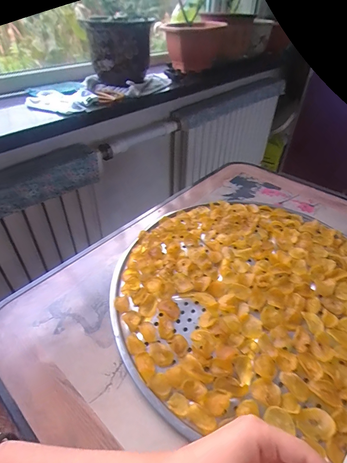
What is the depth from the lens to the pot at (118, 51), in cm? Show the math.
Edge pixels: (82, 22), (153, 22)
True size across the line of sight ~ 23.4 cm
Size in pixels = 153 - 82 = 71 px
Focal length ~ 280 px
Distance = focal length * true size / size in pixels = 280 * 23.4 / 71 = 92.3 cm
